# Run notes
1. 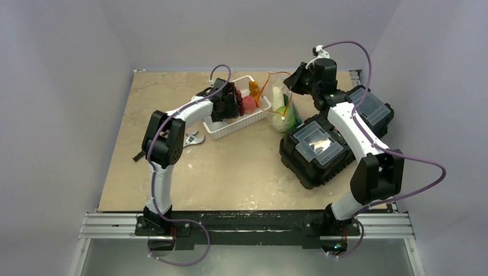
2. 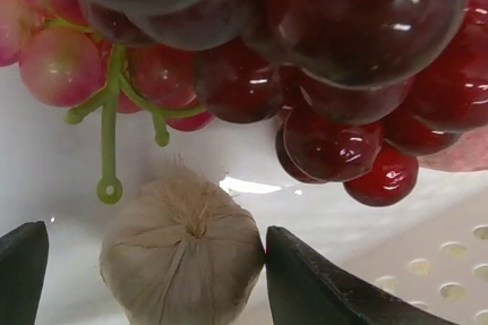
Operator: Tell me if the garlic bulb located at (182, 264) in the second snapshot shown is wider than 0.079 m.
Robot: No.
